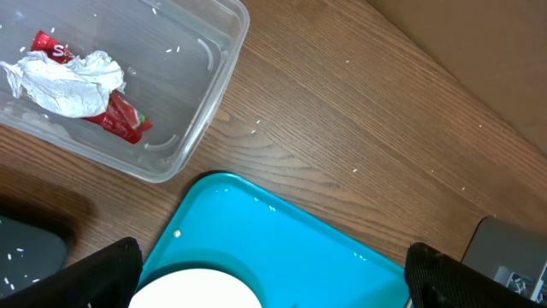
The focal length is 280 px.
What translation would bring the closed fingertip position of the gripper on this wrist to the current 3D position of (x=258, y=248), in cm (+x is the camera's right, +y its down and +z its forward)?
(-2.1, 9.2, 28.0)

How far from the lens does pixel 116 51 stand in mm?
320

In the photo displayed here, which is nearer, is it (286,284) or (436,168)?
(286,284)

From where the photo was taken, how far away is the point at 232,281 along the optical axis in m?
0.354

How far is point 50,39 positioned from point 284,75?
26.0 centimetres

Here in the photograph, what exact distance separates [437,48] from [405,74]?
0.058 m

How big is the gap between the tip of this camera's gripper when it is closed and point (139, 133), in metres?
0.258

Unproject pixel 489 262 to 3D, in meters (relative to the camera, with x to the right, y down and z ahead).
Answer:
(0.346, 0.173, 0.443)

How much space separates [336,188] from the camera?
0.407 m

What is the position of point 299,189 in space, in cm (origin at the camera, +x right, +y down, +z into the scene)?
(3.5, 4.8, 39.1)

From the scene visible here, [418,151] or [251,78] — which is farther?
[418,151]

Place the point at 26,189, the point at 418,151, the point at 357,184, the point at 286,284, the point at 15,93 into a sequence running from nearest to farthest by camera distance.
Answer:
the point at 15,93 < the point at 26,189 < the point at 286,284 < the point at 357,184 < the point at 418,151

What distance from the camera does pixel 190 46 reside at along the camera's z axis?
342mm

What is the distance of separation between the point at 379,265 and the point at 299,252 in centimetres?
13.6

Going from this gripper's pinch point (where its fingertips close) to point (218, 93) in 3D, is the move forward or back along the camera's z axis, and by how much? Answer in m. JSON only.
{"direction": "forward", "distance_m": 0.157}

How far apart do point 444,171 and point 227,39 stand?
398mm

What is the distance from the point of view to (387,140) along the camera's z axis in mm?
427

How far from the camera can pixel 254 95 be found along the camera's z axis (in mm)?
369

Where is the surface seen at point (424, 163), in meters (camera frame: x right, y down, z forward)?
(0.242, 0.014, 0.448)

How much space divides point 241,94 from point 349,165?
0.188m

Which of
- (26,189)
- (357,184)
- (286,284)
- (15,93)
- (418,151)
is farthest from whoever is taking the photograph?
(418,151)

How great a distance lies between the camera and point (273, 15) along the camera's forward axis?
37.1cm

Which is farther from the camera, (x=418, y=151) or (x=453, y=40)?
(x=418, y=151)

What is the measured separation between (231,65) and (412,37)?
1.057ft

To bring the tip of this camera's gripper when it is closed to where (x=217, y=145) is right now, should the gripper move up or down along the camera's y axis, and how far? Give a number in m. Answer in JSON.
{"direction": "up", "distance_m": 0.046}

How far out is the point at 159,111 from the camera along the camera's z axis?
33.5 cm

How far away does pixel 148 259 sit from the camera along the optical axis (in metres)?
0.332
